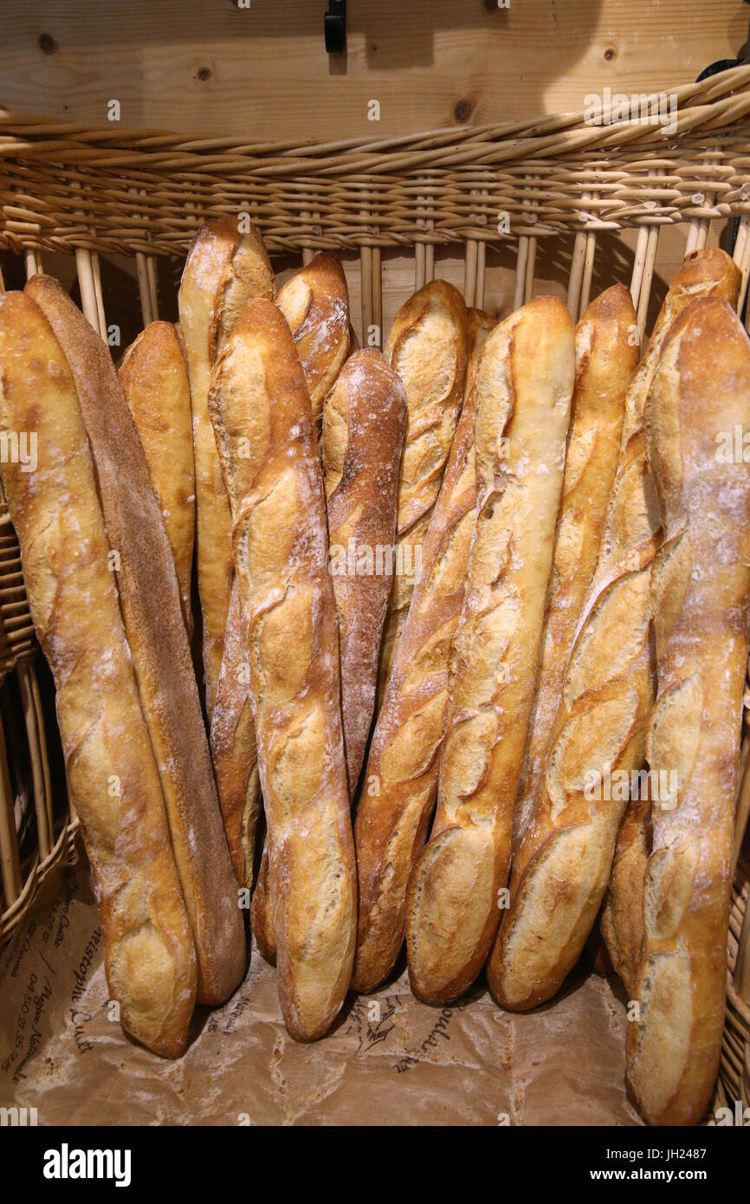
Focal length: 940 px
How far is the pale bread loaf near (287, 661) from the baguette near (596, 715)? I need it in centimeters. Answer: Roughly 19.7 centimetres
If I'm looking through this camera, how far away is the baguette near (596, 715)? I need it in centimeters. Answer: Roughly 58.8 centimetres
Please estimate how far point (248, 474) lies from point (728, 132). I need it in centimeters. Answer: Roughly 38.4 centimetres
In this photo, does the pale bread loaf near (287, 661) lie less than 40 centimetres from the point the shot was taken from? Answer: No
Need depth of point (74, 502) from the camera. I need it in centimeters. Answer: Roughly 56.7 centimetres
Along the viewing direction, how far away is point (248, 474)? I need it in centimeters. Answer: Roughly 59.7 centimetres
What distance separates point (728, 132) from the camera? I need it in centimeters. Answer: Roughly 61.0 centimetres
